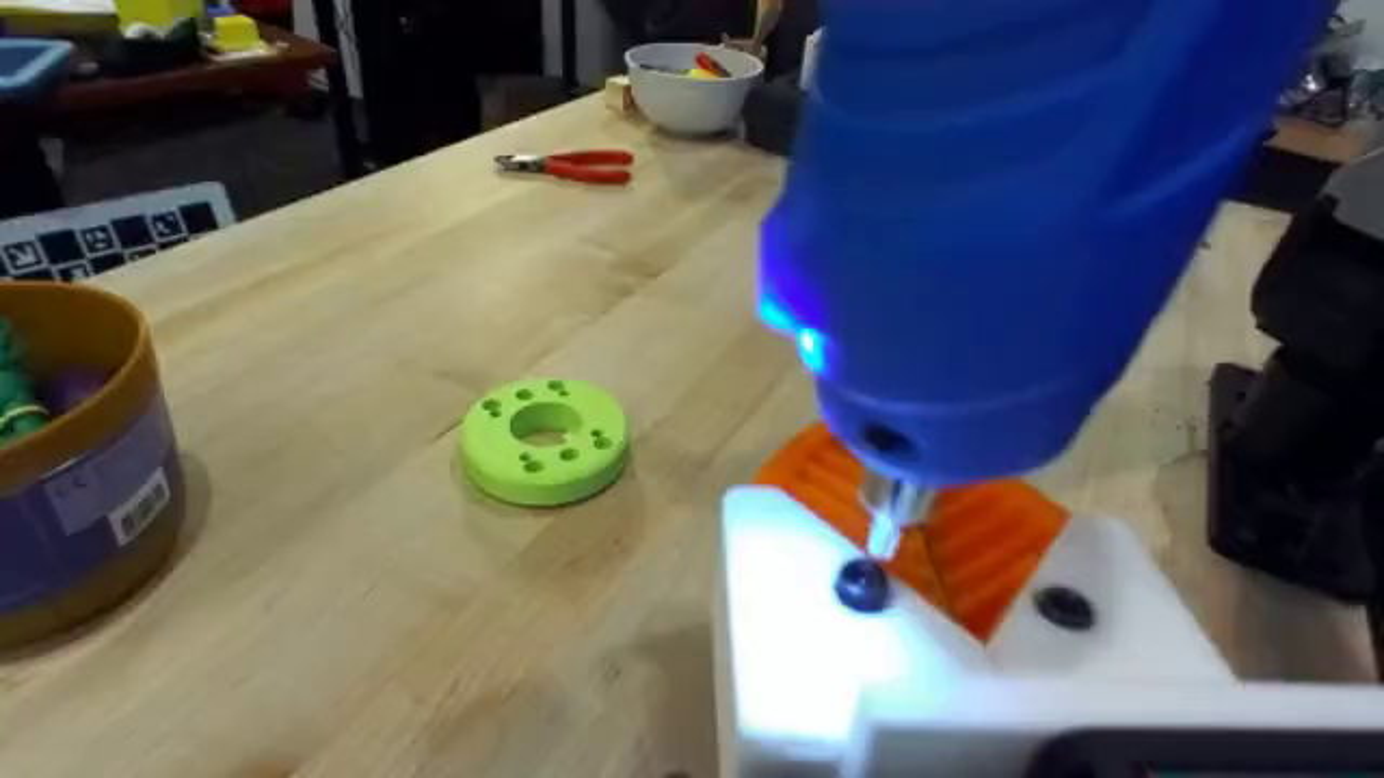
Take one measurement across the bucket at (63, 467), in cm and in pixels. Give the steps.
True size ≈ 14.4 cm
Opposite edges: (92, 288), (92, 616)
Apparent size = 616 - 288 = 328 px
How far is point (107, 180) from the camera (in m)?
2.864
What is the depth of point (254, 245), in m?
0.605
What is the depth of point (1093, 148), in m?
0.082
